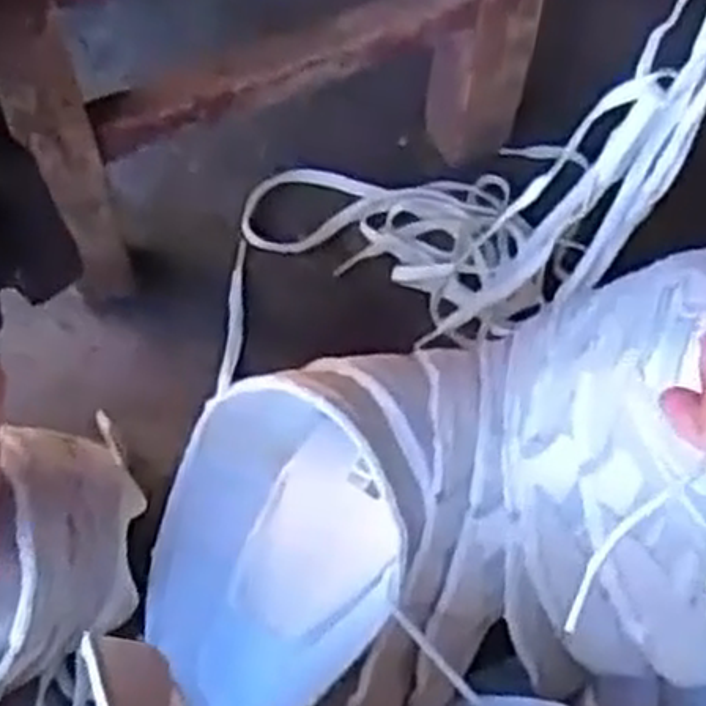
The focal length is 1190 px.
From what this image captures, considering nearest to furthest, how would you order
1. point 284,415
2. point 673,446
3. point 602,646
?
1. point 673,446
2. point 602,646
3. point 284,415

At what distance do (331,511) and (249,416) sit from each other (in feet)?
0.242

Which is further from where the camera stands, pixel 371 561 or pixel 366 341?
pixel 366 341

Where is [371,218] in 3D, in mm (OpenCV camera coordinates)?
(12, -90, 799)

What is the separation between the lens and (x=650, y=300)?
0.523m

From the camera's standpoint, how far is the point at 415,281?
766 mm

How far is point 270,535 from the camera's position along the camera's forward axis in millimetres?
675

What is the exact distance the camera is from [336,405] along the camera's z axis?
0.600 m

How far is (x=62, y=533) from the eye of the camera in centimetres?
59.9

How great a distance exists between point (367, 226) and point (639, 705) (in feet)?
1.144

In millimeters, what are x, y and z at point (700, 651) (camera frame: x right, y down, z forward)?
(174, 149, 588)

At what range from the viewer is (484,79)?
28.55 inches

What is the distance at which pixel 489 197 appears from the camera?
81.1 centimetres

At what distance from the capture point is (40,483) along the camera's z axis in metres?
0.614

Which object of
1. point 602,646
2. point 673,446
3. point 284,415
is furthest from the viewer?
point 284,415

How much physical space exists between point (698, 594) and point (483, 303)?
254mm

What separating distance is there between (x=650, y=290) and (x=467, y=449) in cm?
11.9

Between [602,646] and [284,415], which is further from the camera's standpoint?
[284,415]

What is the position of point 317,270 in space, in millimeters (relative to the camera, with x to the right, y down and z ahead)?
(-24, -55, 795)

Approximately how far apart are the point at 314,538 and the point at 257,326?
6.64 inches

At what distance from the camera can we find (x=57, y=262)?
1.732 ft

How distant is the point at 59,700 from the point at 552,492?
32.2 cm

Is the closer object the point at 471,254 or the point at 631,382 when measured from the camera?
the point at 631,382
